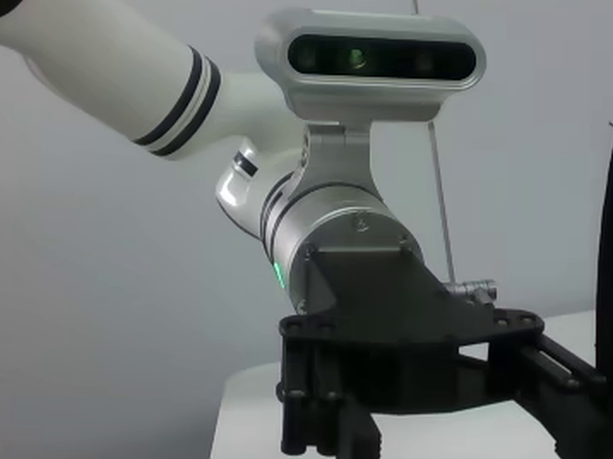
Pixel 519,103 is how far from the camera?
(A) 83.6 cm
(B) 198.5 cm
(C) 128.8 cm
A
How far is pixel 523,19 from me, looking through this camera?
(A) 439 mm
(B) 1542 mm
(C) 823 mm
C
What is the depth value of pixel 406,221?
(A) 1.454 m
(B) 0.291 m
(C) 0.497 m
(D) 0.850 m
D
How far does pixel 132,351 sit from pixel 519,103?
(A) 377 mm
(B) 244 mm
A
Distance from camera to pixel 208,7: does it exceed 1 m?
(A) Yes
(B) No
B
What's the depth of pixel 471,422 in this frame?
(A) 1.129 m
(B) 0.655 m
B
